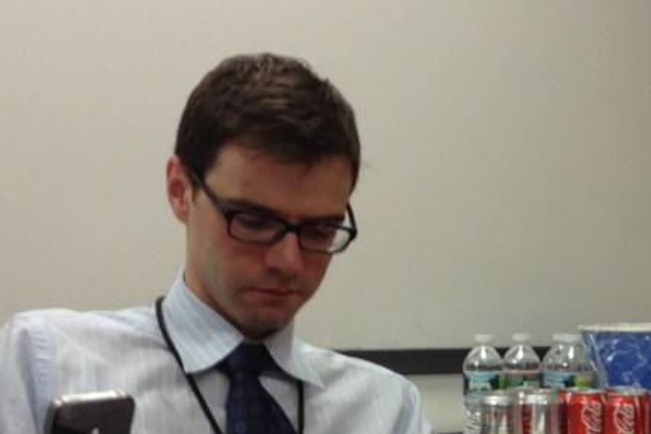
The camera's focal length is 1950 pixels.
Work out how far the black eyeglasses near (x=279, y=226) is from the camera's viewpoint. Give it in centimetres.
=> 173.9 cm
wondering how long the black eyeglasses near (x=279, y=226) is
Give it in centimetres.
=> 15.2 cm
